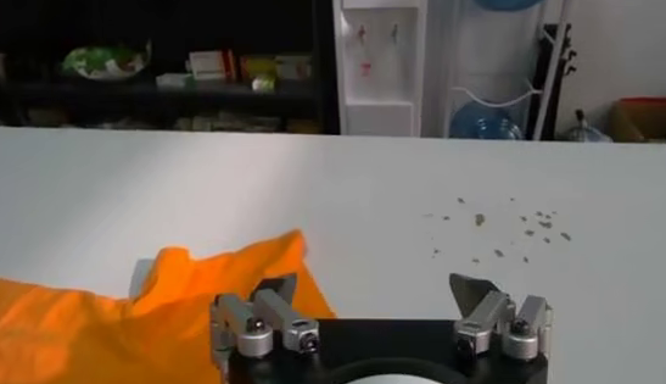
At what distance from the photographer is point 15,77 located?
1.826 m

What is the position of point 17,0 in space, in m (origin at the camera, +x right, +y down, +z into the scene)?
(-1.366, -0.829, 1.814)

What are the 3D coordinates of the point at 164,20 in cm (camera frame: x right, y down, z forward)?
(-71.3, -73.1, 174.5)

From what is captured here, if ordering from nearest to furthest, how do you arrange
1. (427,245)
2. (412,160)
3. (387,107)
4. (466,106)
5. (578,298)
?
(578,298), (427,245), (412,160), (387,107), (466,106)

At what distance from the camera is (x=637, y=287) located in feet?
0.932

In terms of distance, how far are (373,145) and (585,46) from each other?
4.949 ft

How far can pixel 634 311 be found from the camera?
10.55 inches

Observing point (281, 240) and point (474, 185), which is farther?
point (474, 185)

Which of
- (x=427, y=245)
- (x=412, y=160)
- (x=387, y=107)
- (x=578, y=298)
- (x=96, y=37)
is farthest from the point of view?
(x=96, y=37)

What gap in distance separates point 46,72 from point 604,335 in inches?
86.10

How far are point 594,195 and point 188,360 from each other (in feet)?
1.238

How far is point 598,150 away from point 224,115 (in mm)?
1666

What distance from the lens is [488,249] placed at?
1.073ft

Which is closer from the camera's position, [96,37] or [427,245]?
[427,245]

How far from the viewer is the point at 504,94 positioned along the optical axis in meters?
1.657

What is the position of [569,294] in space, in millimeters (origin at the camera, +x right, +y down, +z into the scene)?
(172, 75, 284)

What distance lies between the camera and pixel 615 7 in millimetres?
1440

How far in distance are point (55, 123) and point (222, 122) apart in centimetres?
88.8

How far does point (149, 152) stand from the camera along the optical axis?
501 mm

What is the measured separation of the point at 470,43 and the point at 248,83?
0.910 metres

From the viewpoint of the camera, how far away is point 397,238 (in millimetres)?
346

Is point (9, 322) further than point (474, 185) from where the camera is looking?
No

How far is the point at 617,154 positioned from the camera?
43.3 centimetres
